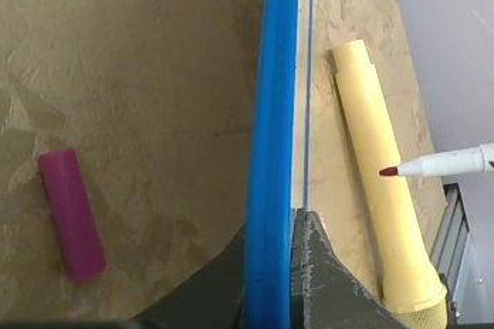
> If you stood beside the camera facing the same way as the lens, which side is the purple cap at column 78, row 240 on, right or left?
left
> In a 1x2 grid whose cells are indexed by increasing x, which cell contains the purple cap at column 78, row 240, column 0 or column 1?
column 0
